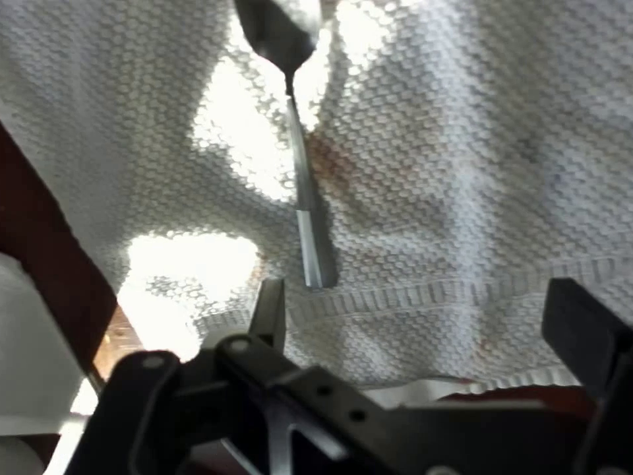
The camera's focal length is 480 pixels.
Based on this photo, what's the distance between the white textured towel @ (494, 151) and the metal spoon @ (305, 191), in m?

0.084 m.

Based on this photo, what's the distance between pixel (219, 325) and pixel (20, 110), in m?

0.149 m.

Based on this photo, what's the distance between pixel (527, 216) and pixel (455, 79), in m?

0.066 m.

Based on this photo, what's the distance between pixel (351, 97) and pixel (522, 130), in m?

0.070 m.

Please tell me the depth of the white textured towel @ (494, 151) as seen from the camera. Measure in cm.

19.6 cm.

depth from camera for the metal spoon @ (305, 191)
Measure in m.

0.226 m.

